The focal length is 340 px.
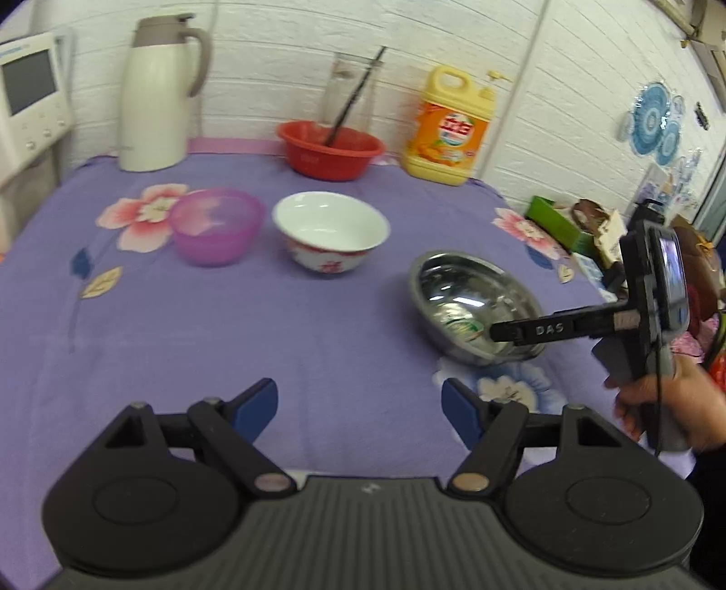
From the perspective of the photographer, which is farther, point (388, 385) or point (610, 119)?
point (610, 119)

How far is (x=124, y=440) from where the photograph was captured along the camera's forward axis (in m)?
0.068

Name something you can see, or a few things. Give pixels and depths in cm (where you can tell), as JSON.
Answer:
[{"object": "white appliance", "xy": [28, 95]}, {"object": "orange detergent bottle", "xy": [450, 126], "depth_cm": 56.1}, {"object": "purple plastic bowl", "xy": [216, 225], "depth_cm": 34.6}, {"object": "red basket", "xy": [332, 146]}, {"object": "white thermos", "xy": [156, 90], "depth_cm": 34.2}]

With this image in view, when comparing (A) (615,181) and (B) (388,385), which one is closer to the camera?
(B) (388,385)

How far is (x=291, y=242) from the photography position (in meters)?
0.294

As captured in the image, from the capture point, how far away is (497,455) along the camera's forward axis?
0.070 m

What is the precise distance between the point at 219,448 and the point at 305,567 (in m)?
0.041

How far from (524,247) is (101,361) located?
57.2 centimetres

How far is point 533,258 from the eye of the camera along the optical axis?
1.623 ft

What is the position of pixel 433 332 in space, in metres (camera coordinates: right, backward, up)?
(0.047, -0.272, -0.025)

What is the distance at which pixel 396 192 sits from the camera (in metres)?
0.544

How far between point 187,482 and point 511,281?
338mm

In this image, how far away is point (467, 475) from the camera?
0.205 ft

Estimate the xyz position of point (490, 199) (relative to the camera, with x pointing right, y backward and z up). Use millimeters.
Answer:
(242, -661, 215)

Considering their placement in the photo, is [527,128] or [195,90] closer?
[195,90]

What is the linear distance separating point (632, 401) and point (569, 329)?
0.084 meters

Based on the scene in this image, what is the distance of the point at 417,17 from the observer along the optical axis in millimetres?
478

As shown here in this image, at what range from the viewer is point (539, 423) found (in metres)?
0.088
